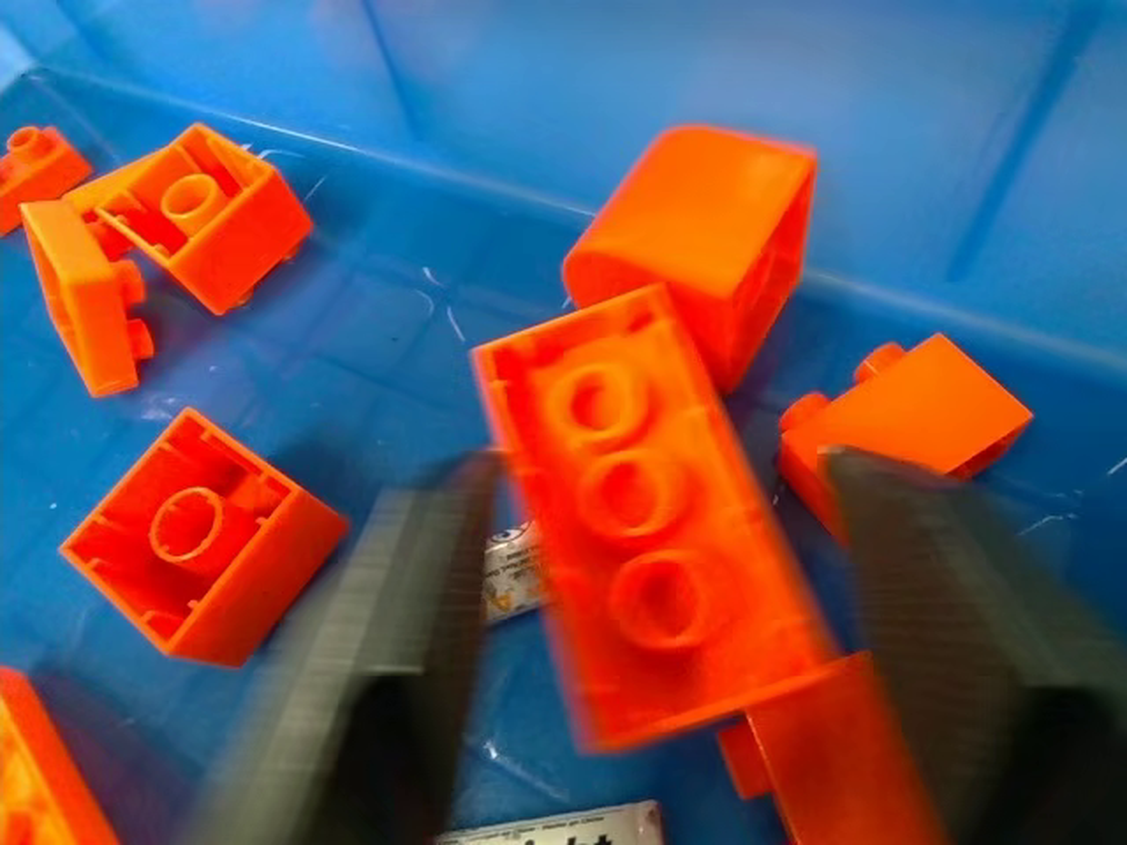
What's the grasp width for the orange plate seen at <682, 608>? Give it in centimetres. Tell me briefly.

3.0cm, roughly.

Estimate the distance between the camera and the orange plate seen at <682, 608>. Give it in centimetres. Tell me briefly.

Roughly 9.0cm.

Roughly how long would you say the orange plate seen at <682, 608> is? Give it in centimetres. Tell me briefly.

Looks like 5.9cm.

